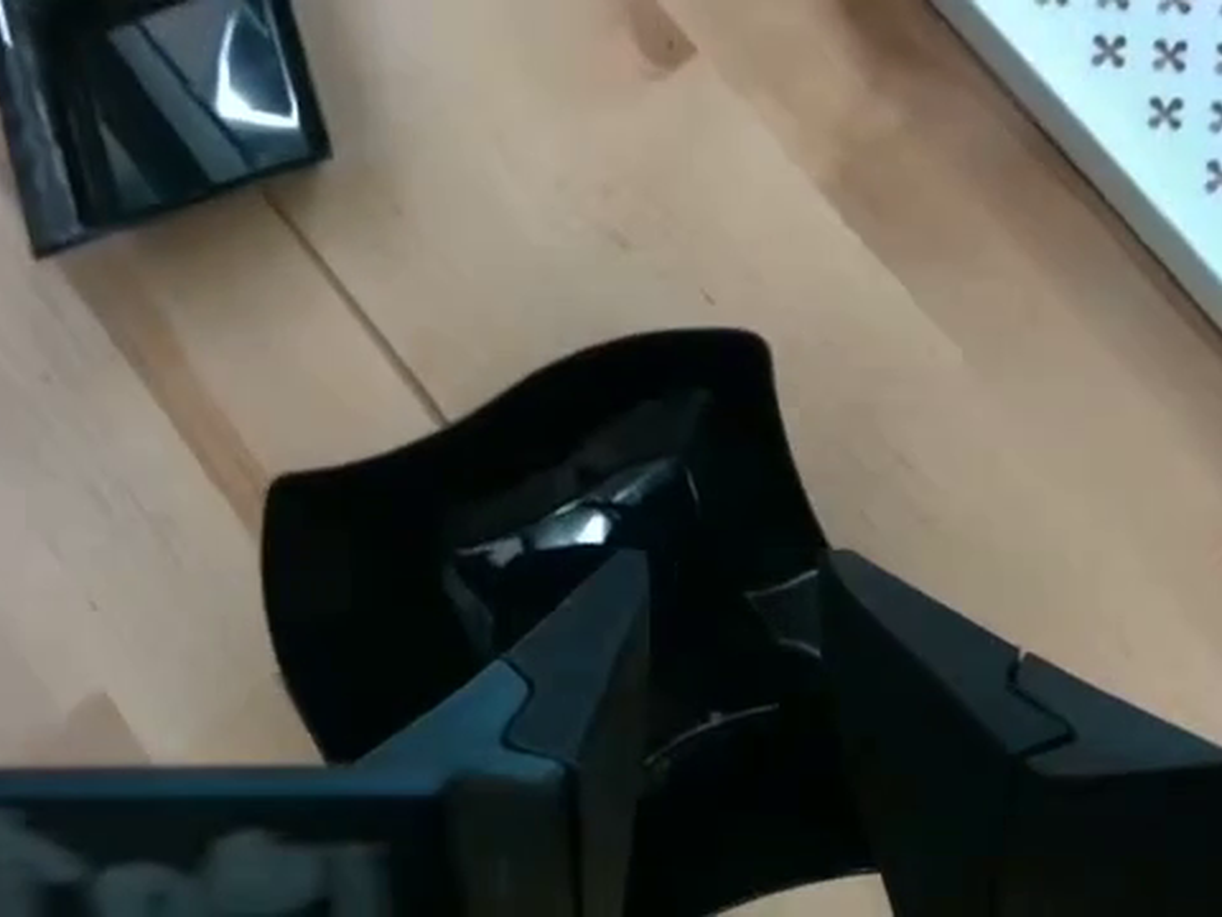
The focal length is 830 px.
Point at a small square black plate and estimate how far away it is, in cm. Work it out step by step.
Position in the image: (159, 110)
Opposite edges: (6, 129), (304, 54)
Apparent size = √((304 - 6)² + (129 - 54)²) = 307 px
Real size ≈ 6.0 cm
Distance = focal length · real size / apparent size = 830 · 6.0 / 307 = 16.2 cm
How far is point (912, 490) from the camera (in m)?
0.156
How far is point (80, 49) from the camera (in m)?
0.165
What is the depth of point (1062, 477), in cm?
15.4
